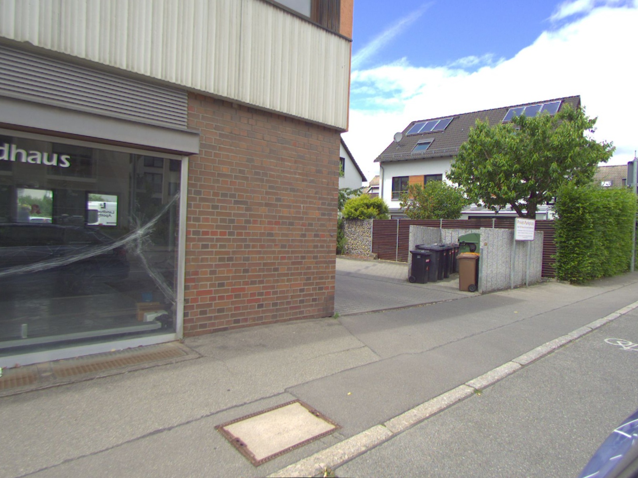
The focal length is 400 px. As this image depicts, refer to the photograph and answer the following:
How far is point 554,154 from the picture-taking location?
45.1 feet

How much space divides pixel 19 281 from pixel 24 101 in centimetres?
641

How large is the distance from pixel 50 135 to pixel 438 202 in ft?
66.0

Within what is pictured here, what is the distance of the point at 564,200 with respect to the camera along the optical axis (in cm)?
1240

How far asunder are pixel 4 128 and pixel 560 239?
45.4 ft

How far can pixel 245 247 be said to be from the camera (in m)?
5.46

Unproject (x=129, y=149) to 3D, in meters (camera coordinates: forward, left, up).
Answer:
(4.44, 2.16, 0.99)

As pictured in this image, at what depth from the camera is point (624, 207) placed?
47.5 ft

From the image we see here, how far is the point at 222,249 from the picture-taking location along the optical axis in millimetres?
5251

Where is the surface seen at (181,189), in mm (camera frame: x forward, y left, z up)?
(4761, 1674, 577)

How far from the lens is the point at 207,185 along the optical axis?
506cm

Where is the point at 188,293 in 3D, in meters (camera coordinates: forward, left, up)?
(4.99, 1.66, -0.66)

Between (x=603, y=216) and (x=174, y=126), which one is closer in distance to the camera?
(x=174, y=126)

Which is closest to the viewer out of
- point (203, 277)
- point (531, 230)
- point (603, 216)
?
point (203, 277)

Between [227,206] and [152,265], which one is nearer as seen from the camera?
[152,265]

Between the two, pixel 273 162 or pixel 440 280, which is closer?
pixel 273 162

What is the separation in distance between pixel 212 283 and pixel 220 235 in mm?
621

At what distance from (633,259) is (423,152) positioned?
48.2ft

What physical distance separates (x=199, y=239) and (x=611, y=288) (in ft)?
39.3

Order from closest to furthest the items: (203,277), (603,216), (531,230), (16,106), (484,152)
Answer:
(16,106) → (203,277) → (531,230) → (603,216) → (484,152)

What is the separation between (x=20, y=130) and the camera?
3779 mm

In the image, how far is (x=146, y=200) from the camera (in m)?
4.54

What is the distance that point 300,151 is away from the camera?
19.7 feet
